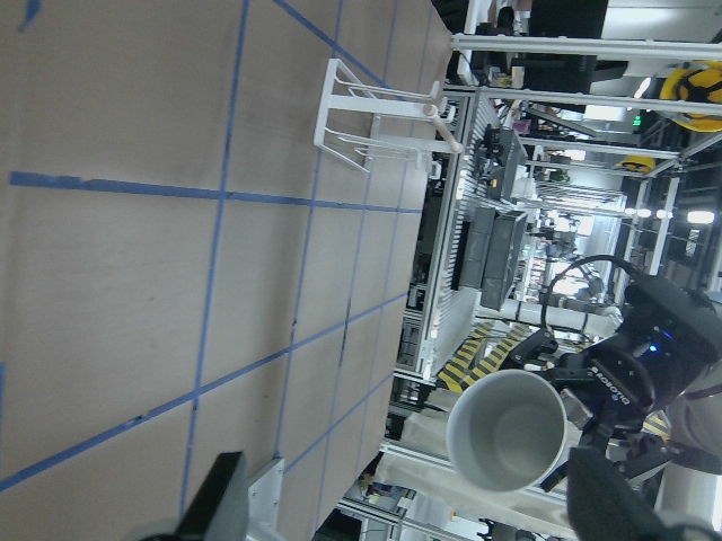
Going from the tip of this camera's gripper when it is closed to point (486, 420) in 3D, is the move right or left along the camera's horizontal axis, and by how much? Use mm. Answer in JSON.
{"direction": "right", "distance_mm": 86}

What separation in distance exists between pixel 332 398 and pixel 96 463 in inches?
26.54

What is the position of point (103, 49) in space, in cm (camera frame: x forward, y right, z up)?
(44.6, -22.3, 19.1)

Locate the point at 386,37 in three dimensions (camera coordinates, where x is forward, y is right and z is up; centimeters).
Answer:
(103.6, 4.4, 46.6)

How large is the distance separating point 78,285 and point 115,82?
7.23 inches

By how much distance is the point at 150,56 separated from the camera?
0.498 meters

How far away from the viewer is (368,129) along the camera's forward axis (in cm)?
103.1

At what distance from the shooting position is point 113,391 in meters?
0.535

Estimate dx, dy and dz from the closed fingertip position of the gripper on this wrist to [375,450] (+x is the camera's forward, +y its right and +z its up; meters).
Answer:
(1.437, 0.021, -0.485)

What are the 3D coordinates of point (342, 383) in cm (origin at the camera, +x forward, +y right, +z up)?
(121.5, -5.0, -25.8)

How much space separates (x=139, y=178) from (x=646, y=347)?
1.576 feet

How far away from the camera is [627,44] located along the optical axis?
116.3 centimetres

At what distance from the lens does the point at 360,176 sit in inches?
42.68

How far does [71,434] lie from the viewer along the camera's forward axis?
49.0 cm

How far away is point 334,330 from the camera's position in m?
1.108

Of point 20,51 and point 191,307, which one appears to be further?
point 191,307

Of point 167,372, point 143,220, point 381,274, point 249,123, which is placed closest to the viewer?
point 143,220

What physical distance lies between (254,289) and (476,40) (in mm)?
907

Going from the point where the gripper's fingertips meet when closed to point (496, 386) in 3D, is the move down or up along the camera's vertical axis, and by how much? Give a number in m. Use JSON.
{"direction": "down", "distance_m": 0.030}

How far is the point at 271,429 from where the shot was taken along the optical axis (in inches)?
37.10

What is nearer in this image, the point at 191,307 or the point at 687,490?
the point at 687,490

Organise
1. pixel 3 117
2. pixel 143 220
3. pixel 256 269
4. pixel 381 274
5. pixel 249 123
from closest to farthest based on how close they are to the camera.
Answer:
pixel 3 117 < pixel 143 220 < pixel 249 123 < pixel 256 269 < pixel 381 274

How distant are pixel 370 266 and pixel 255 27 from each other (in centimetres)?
66.5

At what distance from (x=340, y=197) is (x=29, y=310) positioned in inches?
26.66

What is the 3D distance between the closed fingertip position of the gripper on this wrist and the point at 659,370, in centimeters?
31.9

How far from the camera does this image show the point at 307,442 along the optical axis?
3.554 feet

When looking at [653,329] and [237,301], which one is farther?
[237,301]
